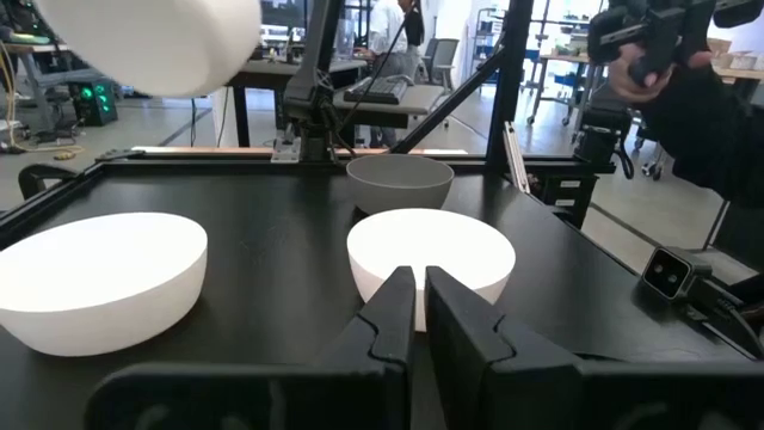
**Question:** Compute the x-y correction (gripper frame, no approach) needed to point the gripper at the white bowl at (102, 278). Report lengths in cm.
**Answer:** 28.1 cm left / 12.3 cm down

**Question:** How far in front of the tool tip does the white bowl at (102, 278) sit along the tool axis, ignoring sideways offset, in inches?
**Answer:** approximately 8.9 in

